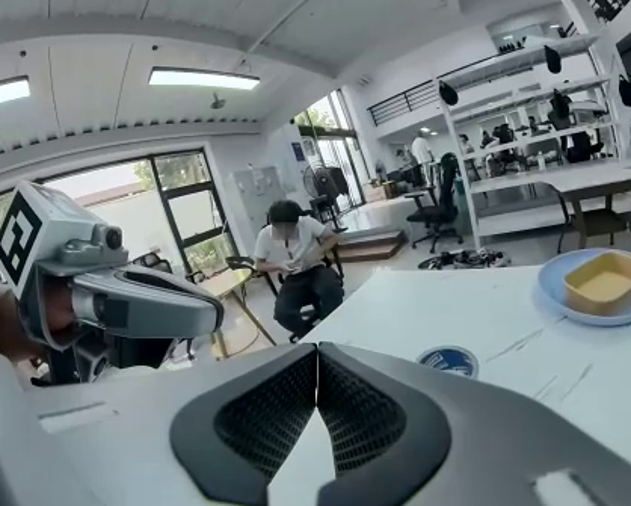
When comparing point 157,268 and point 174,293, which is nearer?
point 174,293

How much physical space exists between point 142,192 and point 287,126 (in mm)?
3358

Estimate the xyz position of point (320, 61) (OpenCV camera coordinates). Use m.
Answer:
(0.061, -2.711, 2.597)

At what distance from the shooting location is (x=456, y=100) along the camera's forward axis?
68.85 inches

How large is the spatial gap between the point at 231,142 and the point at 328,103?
2.952 m

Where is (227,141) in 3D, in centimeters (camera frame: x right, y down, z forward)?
(-162.3, -200.9, 370.7)

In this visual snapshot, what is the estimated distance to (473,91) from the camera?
16.945 feet

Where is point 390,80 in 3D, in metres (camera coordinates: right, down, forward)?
(2.364, -5.425, 5.851)

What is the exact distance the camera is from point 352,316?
566 millimetres

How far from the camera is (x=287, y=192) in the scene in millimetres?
4545

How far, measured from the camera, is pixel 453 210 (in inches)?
95.28

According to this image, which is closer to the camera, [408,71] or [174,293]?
[174,293]

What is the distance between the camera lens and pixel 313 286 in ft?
5.283

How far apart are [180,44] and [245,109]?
7.257ft

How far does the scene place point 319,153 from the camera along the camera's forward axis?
5.206 meters

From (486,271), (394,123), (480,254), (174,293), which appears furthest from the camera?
(394,123)

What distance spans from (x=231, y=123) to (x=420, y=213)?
3540 millimetres

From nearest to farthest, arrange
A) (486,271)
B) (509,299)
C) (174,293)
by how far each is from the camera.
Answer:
(174,293) → (509,299) → (486,271)

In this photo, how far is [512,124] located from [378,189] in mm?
5657

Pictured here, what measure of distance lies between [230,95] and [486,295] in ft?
12.338

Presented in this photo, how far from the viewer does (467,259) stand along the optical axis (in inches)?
73.35

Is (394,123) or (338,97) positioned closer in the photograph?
(338,97)

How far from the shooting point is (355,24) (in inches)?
75.37
